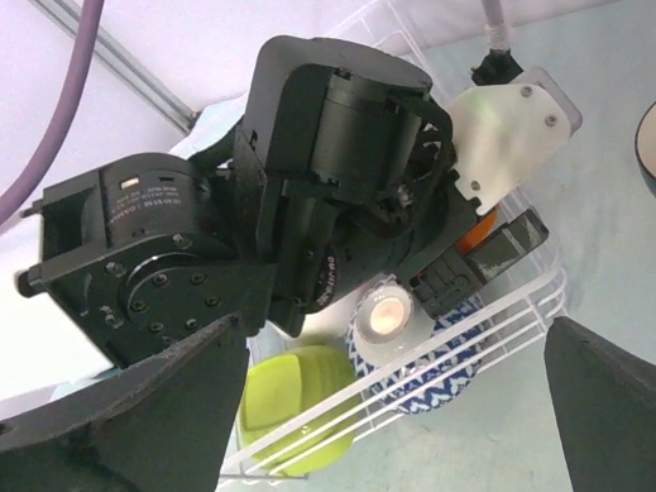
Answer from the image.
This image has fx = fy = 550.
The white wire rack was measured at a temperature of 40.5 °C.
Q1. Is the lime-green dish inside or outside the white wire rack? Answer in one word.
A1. Inside

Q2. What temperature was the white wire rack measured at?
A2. 40.5 °C

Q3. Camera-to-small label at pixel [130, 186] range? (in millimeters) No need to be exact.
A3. about 233 mm

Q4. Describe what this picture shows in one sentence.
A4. A black robot arm reaches over a white wire rack holding a lime-green dish and a blue-and-white patterned dish on a pale surface.

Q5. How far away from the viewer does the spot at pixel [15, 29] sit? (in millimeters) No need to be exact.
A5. about 812 mm

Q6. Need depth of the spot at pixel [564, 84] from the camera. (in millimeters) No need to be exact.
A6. about 515 mm

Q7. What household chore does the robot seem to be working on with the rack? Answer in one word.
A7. Dishes

